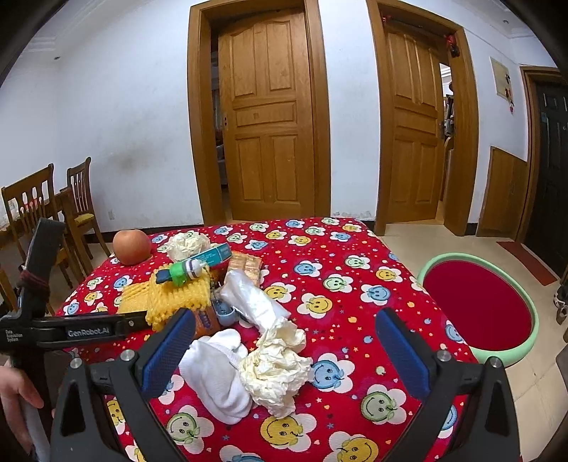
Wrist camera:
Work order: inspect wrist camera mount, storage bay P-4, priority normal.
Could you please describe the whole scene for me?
A table with a red cloth patterned with smiling flowers holds a pile of mixed items, including crumpled paper or cloth, a yellow cloth-like piece and a green and teal object. A black gripper with blue pads reaches in from the front, with part of a hand visible at the lower left. Behind the table are white walls, wooden doors, wooden chairs and a round green tub with a dark red inside.

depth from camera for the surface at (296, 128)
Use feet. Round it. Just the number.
5

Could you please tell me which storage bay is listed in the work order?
The storage bay listed is P-4.

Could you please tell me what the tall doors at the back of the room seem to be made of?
They seem to be made of wood.

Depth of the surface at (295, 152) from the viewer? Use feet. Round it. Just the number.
5

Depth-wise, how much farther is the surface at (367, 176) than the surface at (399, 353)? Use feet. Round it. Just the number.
4

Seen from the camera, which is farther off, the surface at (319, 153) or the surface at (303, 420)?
surface at (319, 153)

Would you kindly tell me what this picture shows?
It shows a black gripper with blue pads in front of a pile of assorted items on a table with a red flowered cloth, in a room with wooden doors.

